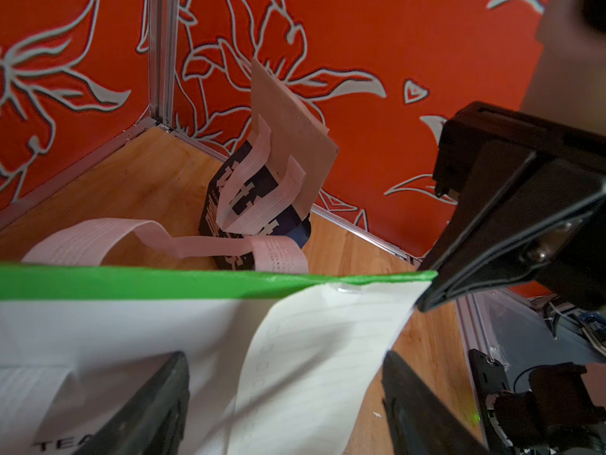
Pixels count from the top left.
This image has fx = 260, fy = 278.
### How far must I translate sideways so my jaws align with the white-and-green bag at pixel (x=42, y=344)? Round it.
left: 0.07 m

